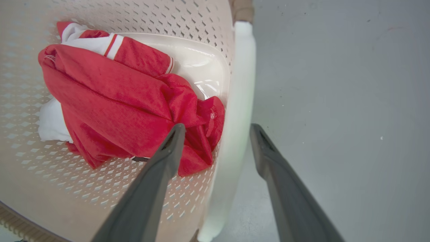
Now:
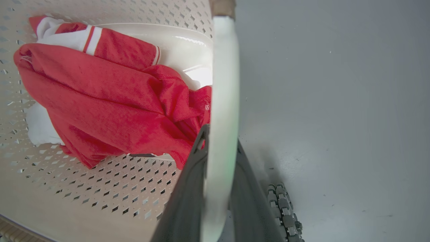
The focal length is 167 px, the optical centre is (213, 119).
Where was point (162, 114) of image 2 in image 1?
moved
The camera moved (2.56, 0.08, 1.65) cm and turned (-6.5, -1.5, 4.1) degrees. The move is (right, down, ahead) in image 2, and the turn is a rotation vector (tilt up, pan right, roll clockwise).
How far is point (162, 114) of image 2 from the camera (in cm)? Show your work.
Match in image 1: it moved, so can't triangulate
Depth by eye ≈ 19.9 cm
